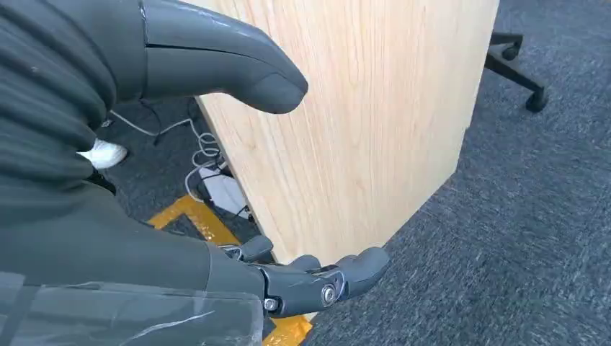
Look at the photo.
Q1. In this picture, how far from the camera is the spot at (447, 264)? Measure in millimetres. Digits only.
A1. 692

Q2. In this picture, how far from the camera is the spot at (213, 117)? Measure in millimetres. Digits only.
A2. 296

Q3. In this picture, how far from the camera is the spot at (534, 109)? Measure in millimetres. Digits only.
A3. 967

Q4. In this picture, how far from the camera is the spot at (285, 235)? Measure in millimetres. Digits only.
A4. 463

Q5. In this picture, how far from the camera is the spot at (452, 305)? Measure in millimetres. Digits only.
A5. 634

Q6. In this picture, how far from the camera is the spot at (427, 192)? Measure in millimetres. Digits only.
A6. 788

